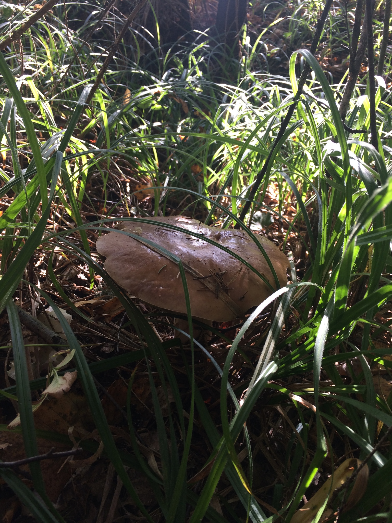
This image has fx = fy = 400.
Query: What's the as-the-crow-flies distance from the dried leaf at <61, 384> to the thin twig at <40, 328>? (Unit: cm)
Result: 11.1
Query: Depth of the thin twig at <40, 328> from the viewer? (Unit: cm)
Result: 40.7
